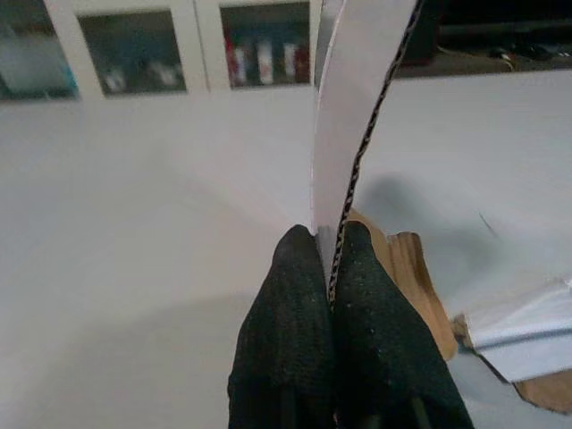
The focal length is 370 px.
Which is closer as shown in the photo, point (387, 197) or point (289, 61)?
point (387, 197)

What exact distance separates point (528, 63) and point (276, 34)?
0.708 meters

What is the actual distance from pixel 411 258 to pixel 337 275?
12.2 centimetres

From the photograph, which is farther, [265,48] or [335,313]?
[265,48]

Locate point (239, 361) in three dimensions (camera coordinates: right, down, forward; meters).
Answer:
(-0.008, 0.024, 0.061)

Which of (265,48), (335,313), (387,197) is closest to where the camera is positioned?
(335,313)

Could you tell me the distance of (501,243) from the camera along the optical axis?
27.0 cm

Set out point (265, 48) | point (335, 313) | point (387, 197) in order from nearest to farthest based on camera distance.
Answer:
point (335, 313) → point (387, 197) → point (265, 48)

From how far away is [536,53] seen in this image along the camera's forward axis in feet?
3.399

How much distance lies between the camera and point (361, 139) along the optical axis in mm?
61

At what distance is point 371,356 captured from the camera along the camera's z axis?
0.058 m

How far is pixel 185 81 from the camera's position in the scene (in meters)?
0.959

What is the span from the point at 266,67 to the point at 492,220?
836mm

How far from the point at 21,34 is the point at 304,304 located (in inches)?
50.53

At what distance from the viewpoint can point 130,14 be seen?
874 millimetres

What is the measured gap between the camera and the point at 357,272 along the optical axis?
6.9cm

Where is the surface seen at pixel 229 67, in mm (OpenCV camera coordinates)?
(-158, -407, 965)

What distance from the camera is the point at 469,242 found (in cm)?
27.1

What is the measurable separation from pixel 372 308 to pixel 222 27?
99.0 cm

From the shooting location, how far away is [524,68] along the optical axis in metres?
0.977

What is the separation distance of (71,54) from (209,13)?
35.4cm

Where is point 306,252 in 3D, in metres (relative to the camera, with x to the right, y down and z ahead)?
(0.004, 0.007, 0.076)
